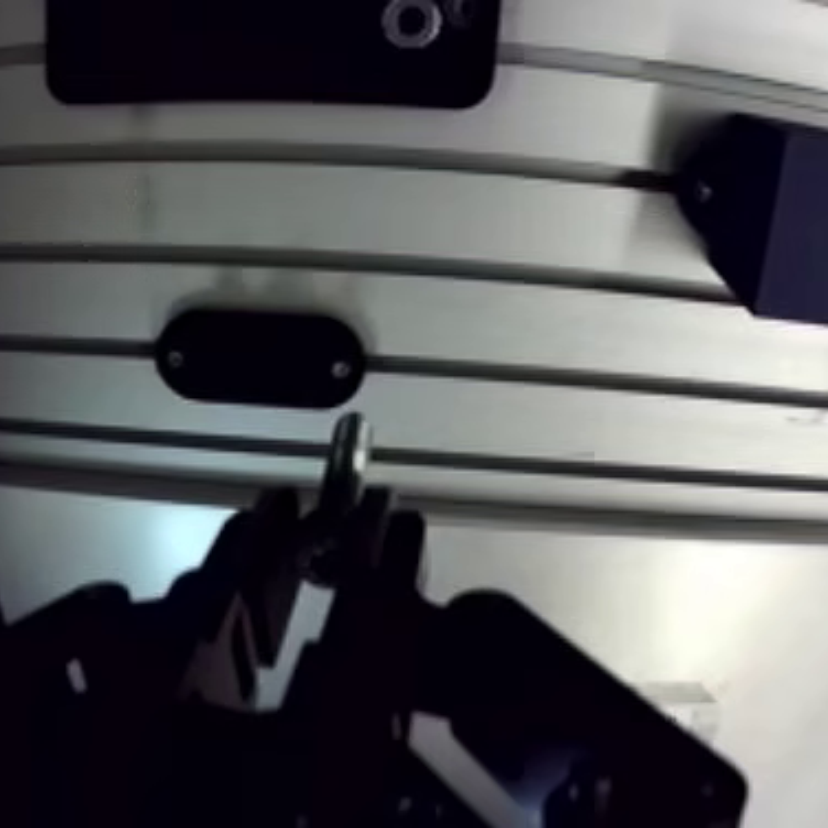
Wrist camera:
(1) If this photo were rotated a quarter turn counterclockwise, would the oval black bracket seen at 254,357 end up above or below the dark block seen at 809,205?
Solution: below
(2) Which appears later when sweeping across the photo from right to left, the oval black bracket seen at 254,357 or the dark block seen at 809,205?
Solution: the oval black bracket
